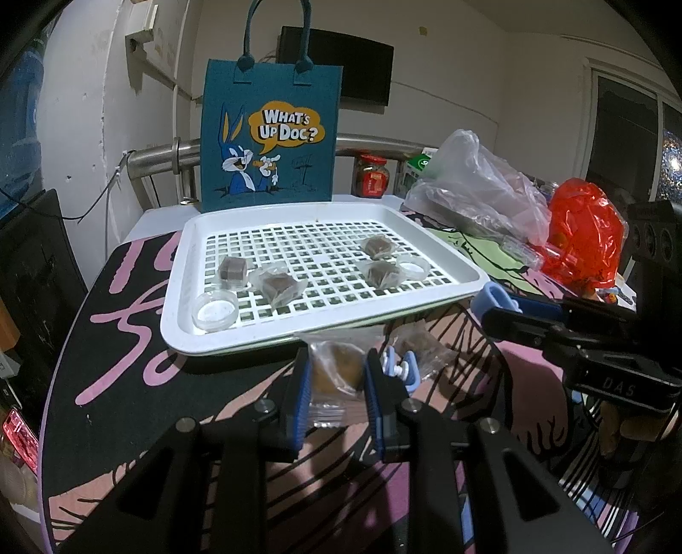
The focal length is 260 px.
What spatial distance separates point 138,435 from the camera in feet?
0.373

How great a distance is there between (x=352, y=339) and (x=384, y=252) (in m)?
0.190

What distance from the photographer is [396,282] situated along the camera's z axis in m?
0.260

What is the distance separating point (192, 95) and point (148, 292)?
1469 millimetres

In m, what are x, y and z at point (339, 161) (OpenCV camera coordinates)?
(0.009, -0.864, 1.645)

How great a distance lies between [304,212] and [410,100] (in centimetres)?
177.8

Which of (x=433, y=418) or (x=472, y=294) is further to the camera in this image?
(x=472, y=294)

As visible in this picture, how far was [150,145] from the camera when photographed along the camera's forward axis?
49.4cm

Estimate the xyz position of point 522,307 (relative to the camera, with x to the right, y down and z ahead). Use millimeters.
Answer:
(130, 14, 151)

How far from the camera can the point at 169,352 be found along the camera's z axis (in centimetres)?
17.6

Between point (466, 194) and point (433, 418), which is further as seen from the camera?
point (466, 194)

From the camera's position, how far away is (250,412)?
0.075 meters

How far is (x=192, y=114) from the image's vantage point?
1.066m

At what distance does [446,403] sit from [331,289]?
14.5cm

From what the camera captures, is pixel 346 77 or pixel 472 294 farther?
pixel 346 77

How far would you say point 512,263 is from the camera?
37.9 centimetres

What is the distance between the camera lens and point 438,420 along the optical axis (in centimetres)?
6.9
